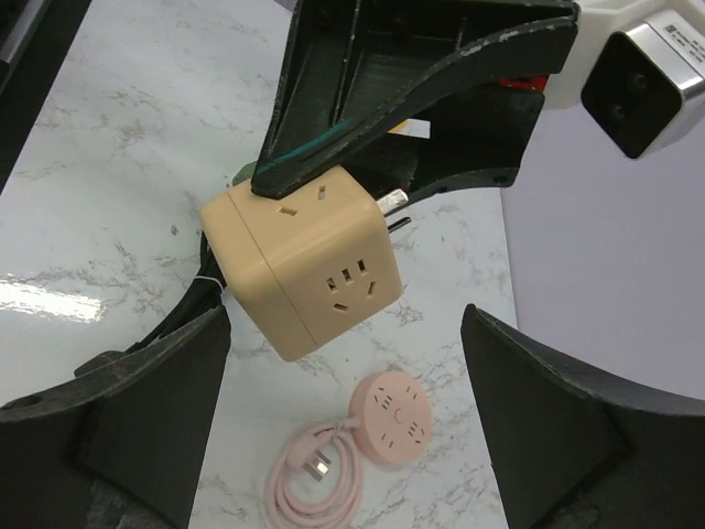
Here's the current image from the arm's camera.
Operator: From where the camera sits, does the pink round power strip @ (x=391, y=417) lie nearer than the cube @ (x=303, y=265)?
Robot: no
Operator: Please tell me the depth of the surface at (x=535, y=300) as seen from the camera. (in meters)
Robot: 0.718 m
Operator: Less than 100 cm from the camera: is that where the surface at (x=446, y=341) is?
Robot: yes
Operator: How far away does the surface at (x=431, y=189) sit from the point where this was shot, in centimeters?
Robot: 22.2 cm
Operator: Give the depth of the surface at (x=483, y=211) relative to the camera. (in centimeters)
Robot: 78.4 cm
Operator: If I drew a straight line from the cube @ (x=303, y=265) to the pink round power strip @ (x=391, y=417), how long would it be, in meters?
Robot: 0.382 m
